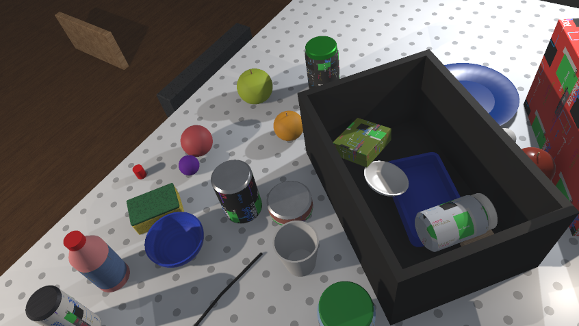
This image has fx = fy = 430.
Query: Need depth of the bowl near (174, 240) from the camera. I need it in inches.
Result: 32.1 inches
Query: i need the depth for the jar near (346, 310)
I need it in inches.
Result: 23.1 inches
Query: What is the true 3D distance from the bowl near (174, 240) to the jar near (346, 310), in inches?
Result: 14.8 inches
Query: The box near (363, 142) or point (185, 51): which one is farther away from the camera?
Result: Point (185, 51)
